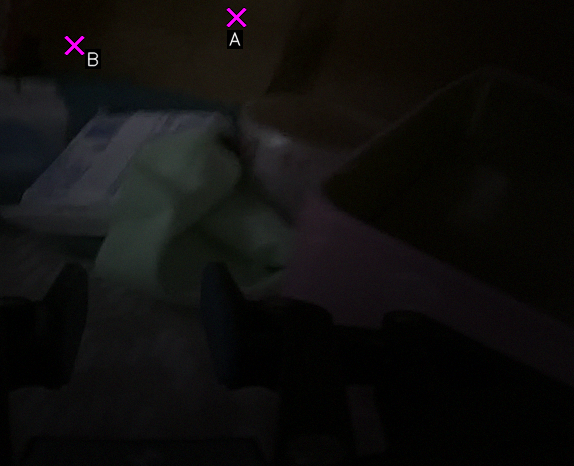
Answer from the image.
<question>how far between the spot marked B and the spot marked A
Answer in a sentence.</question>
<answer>Measured point to point, the spot marked B and the spot marked A are 141 mm apart.</answer>
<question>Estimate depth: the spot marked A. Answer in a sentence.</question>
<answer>By my estimate, the spot marked A is 459 mm from the camera.</answer>
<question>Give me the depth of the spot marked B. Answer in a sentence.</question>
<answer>From where the picture was taken, the spot marked B is about 452 mm away.</answer>
